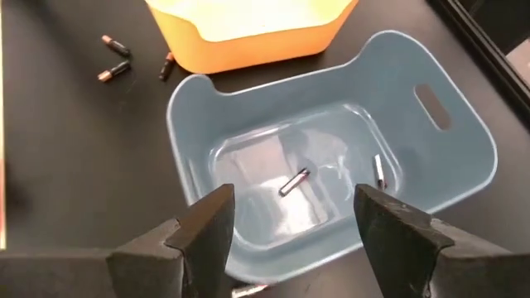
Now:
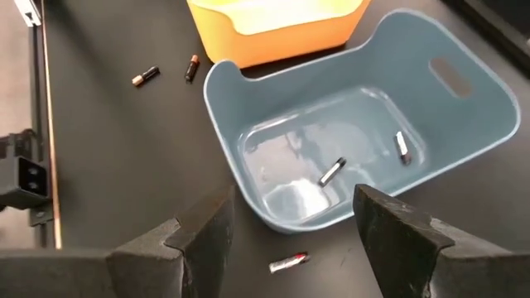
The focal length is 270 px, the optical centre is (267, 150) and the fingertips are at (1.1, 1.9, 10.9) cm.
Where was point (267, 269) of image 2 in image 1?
[229, 294]
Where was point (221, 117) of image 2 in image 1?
[188, 136]
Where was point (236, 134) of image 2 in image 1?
[205, 150]
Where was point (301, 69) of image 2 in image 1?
[280, 85]
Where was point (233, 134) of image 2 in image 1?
[202, 150]
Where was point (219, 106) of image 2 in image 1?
[184, 124]
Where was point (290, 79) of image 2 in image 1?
[268, 94]
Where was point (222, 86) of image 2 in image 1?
[190, 102]
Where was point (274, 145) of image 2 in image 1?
[249, 160]
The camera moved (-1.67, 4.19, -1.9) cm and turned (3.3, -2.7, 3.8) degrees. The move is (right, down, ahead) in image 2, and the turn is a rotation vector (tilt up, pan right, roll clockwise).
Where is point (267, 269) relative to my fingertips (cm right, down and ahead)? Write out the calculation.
Same point in image 1: (229, 294)
Lens distortion: small
With the camera's turn undone = (229, 294) rotated by (-3.3, 2.7, -3.8) degrees = (251, 316)
Parallax in y = 316 - 269 = 47 px
Pixels from centre = 316 - 150 = 166 px
Depth = (focal length × move down - pixels from centre × move ahead) / parallax = (270 × 4.19 - 166 × (-1.9)) / 47 = (1131.3 - (-315.4)) / 47 = 1446.7 / 47 = 30.8 cm
Right of the camera ≈ 0.1 cm
Down from the camera ≈ 13.7 cm
From the fingertips = (right, down, depth) - fingertips = (0.1, 13.7, 30.8) - (1.1, 1.9, 10.9) = (-1.0, 11.8, 19.9) cm
Between the fingers? no
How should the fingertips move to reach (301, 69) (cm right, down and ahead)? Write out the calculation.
Same point in image 1: (280, 85)
Lens distortion: small
With the camera's turn undone = (280, 85) rotated by (-3.3, 2.7, -3.8) degrees = (289, 100)
Parallax in y = 100 - 69 = 31 px
Pixels from centre = 100 - 150 = -50 px
Depth = (focal length × move down - pixels from centre × move ahead) / parallax = (270 × 4.19 - (-50) × (-1.9)) / 31 = (1131.3 - 95) / 31 = 1036.3 / 31 = 33.4 cm
Right of the camera = (x - centre x) × depth / focal length = (301 - 267) × 33.4 / 270 = 4.2 cm
Down from the camera = (y - centre y) × depth / focal length = (69 - 150) × 33.4 / 270 = -10.0 cm
From the fingertips = (right, down, depth) - fingertips = (4.2, -10.0, 33.4) - (1.1, 1.9, 10.9) = (3.1, -11.9, 22.5) cm
Between the fingers? no
